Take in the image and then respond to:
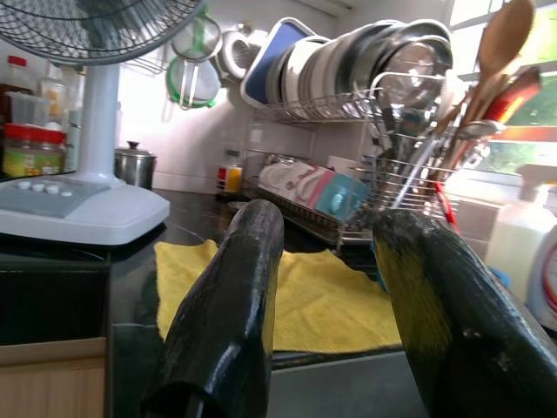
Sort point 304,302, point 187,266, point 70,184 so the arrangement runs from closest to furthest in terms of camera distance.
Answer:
point 304,302 → point 187,266 → point 70,184

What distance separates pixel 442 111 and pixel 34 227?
558mm

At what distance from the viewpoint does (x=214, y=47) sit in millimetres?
851

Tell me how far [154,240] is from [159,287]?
0.160 metres

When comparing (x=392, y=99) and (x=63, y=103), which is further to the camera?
(x=63, y=103)

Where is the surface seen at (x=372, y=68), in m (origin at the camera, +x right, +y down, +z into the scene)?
(0.160, -0.219, 0.582)

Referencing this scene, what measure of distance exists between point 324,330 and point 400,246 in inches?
9.43

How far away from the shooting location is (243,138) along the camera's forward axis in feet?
3.272

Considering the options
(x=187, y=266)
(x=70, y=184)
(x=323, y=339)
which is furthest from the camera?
(x=70, y=184)

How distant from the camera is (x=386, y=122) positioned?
0.537 metres

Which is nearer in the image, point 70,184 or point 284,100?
point 70,184

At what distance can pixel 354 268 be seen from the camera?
0.487 meters

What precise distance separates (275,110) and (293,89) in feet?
0.400

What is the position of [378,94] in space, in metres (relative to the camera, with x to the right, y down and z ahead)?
(0.158, -0.163, 0.541)

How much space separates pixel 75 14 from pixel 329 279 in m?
0.460

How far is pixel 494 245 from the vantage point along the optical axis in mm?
496

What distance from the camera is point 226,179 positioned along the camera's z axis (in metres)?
0.942

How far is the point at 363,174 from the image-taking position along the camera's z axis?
57.6cm

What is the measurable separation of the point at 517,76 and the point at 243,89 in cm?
61.5

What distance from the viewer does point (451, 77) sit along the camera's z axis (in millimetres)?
520

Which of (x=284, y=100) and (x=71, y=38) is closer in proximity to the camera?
(x=71, y=38)

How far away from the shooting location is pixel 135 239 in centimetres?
48.2

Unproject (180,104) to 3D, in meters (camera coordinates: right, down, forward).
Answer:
(-0.248, -0.247, 0.910)
